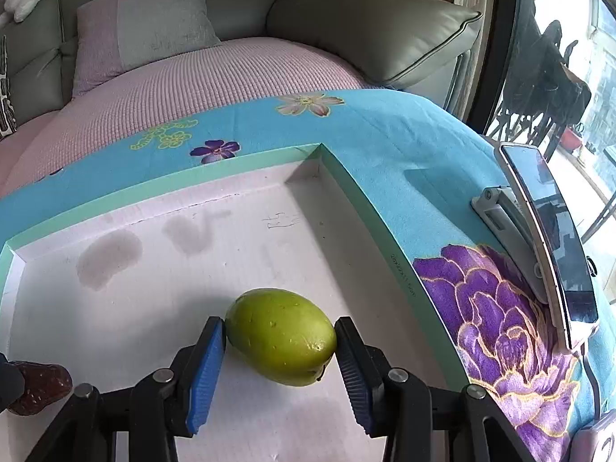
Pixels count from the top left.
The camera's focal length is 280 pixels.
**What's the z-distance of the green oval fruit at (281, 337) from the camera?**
99 mm

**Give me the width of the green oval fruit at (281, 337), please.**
47 mm

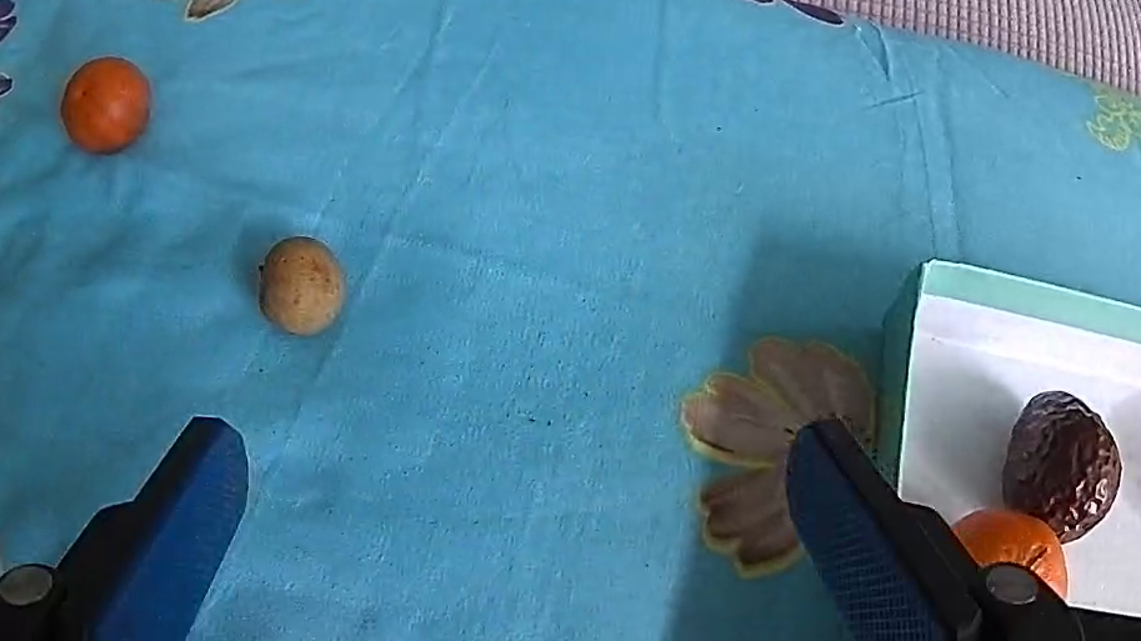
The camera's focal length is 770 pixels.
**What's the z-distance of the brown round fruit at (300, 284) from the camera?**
197 mm

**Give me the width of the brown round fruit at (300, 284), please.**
24 mm

